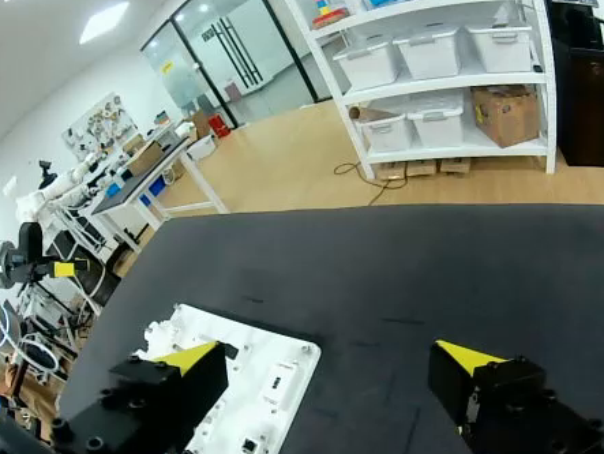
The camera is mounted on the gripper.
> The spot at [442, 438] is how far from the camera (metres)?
~0.171 metres
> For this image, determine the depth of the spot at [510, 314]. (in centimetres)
~21.4 centimetres
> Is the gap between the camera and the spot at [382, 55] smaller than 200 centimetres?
Yes
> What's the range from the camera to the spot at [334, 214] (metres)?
~0.456 metres
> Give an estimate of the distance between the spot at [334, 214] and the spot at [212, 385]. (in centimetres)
~38.2 centimetres
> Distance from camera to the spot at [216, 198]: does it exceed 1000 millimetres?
Yes
